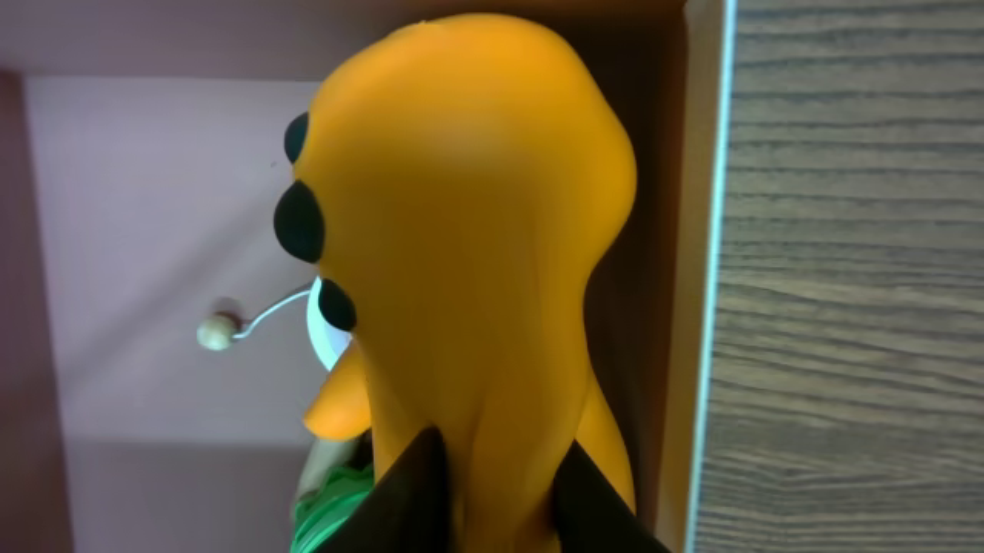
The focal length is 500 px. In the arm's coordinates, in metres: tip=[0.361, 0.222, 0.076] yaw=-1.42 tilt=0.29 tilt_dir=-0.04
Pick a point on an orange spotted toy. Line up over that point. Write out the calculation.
Orange spotted toy: pixel (462, 261)
Spot straight below the gripper: (486, 457)
Offset right in the image: about -0.004 m
Offset up in the image: about 0.039 m
Image right, in the arm's axes = (cos(yaw), sin(yaw)) = (cos(-1.42), sin(-1.42)) = (0.150, -0.989)
Image up, in the arm's axes = (-sin(yaw), cos(yaw)) = (0.989, 0.150)
Move = offset right * image right + offset up * image up = -0.004 * (0.150, -0.989) + 0.039 * (0.989, 0.150) = (0.038, 0.010) m
Goal = tip + move = (0.361, 0.222) + (0.038, 0.010) = (0.399, 0.232) m
Length of the move = sqrt(0.038^2 + 0.010^2) = 0.039 m
Already lined up (within 0.02 m)? 0.039 >= 0.02, so no
